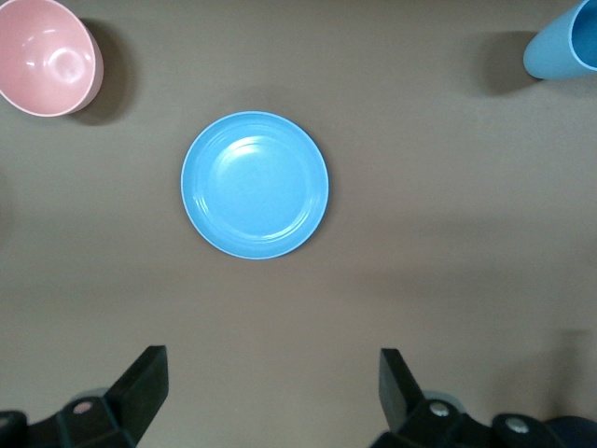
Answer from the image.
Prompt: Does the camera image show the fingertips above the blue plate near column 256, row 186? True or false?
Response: False.

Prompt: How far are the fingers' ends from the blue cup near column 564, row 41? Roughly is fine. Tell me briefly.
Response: 17 inches in a straight line.

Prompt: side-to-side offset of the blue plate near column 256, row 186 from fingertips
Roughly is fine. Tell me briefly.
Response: Probably 2 inches left.

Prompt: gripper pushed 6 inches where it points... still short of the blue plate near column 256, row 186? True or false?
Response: True

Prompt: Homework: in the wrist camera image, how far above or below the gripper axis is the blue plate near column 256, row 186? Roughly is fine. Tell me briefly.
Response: Just 3 inches up.

